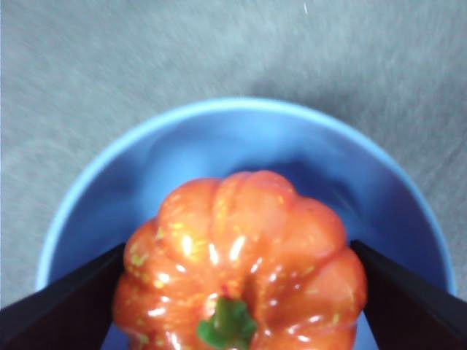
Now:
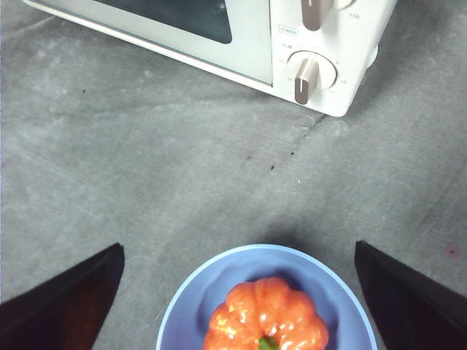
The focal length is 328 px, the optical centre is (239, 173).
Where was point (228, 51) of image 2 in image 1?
out of view
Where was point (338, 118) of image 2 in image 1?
out of view
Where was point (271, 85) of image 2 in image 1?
out of view
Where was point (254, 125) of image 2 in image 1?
out of view
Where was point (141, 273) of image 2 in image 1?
[45, 167]
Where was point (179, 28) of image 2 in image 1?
out of view
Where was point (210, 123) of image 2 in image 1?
out of view
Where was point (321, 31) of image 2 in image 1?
out of view
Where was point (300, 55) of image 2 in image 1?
out of view
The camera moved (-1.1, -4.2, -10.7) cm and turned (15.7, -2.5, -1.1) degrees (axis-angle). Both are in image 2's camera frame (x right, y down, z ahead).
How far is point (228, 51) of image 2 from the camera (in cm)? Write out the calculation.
Match in image 1: out of view, so can't triangulate
Depth ≈ 26.9 cm
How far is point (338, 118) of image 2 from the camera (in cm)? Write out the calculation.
Match in image 1: out of view, so can't triangulate
Depth ≈ 30.4 cm
